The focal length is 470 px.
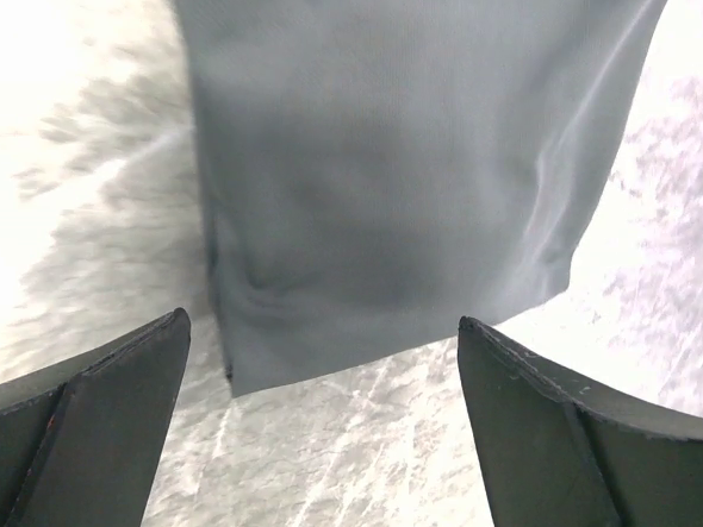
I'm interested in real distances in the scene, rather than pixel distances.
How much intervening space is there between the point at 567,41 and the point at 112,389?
257 millimetres

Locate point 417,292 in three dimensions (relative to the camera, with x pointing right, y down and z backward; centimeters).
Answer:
(3.4, 1.5, -24.5)

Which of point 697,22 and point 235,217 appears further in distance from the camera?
point 697,22

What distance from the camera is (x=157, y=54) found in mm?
166

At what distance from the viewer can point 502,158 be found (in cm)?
24.4

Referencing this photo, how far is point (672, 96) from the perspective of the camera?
0.31 m

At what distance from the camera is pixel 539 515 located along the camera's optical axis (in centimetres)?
8.7

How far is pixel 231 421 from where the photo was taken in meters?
0.22

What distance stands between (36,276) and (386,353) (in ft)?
0.55

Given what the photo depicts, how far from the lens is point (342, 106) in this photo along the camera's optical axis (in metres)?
0.20

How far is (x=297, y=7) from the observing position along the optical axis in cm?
18.4

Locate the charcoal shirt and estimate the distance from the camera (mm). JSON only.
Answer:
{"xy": [415, 160], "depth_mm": 218}

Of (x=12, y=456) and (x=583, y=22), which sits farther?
(x=583, y=22)

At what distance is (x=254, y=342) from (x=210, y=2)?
14.0 centimetres

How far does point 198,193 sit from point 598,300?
11.27 inches

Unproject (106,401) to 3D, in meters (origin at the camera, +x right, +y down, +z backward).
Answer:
(-0.052, 0.029, -0.096)

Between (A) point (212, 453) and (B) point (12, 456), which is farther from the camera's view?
(A) point (212, 453)

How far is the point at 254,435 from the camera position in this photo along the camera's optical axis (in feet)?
0.76
